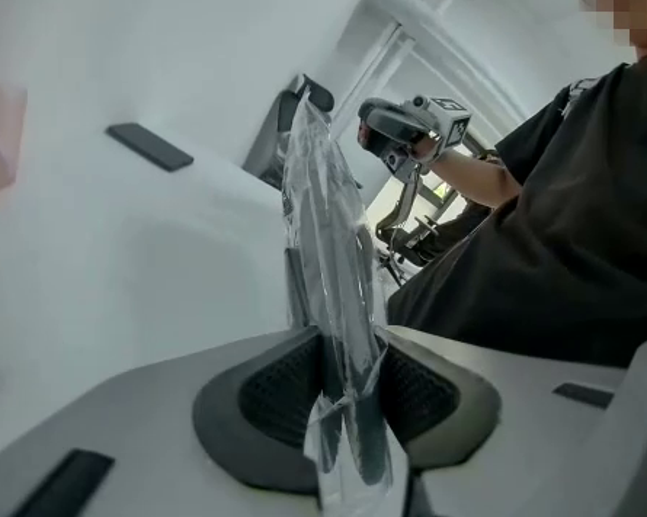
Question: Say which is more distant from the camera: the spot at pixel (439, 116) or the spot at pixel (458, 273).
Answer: spot at pixel (439, 116)

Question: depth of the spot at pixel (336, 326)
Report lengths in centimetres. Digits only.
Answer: 10.9

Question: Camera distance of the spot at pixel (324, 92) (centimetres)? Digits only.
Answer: 127.9

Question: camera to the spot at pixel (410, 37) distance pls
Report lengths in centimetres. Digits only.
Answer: 123.6

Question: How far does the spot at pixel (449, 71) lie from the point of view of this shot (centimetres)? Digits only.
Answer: 142.2

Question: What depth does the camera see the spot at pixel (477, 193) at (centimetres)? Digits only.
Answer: 31.6

